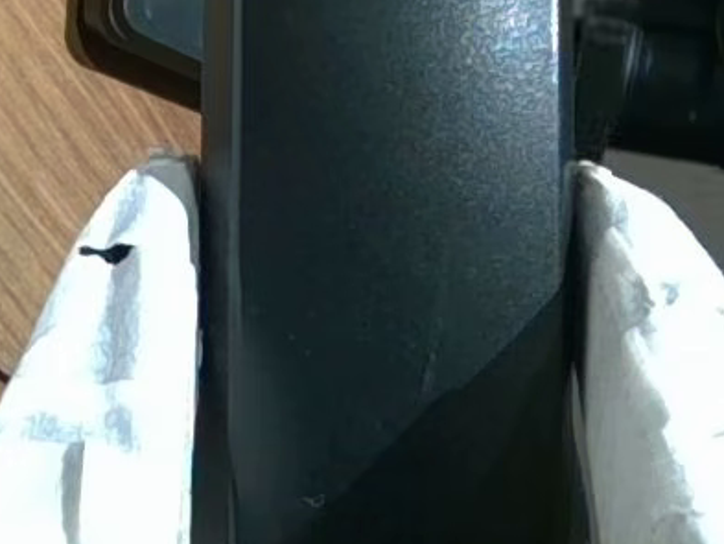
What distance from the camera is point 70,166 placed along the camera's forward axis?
0.433 meters

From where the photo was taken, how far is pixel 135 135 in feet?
1.512

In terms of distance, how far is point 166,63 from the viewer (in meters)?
0.459

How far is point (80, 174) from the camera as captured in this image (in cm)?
43.5

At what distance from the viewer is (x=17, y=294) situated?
39.9 centimetres

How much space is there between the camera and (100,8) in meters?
0.438
